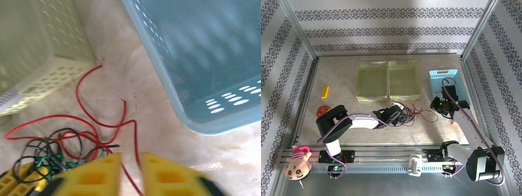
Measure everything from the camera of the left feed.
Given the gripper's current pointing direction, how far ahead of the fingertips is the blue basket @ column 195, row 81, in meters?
0.095 m

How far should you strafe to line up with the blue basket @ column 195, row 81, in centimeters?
7.0 cm to the right

